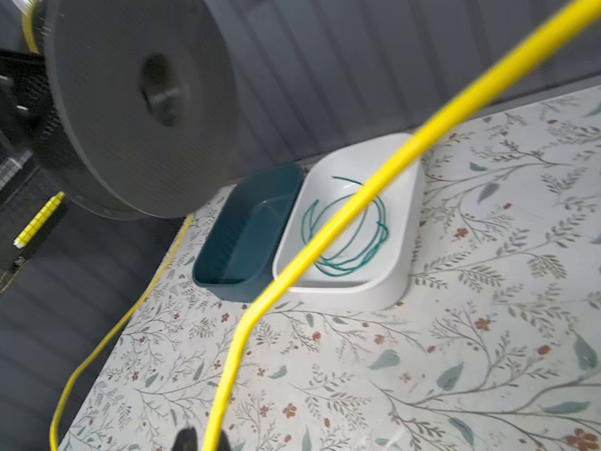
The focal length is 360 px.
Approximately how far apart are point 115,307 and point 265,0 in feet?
2.11

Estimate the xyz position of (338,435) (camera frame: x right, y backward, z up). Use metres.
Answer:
(0.037, -0.383, -0.205)

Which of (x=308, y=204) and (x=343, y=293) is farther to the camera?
(x=308, y=204)

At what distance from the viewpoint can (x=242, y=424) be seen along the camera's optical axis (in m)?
0.43

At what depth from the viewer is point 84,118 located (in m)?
0.21

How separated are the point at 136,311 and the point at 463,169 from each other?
2.078 feet

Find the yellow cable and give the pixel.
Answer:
(483, 91)

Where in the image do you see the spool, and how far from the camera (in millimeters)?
(144, 81), 272 millimeters

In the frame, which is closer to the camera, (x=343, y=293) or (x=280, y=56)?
(x=343, y=293)

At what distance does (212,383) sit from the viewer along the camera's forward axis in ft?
1.63

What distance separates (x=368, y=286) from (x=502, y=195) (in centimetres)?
19.7

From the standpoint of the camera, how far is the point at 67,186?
0.810ft

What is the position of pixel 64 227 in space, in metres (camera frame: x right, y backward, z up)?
(-0.497, -0.657, 0.000)

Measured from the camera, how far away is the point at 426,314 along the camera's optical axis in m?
0.43

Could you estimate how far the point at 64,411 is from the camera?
2.045 ft

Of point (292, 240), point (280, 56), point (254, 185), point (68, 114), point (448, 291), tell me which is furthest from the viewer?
point (254, 185)

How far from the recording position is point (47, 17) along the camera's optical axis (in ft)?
0.65

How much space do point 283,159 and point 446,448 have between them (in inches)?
23.53

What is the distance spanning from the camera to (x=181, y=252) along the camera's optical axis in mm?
780
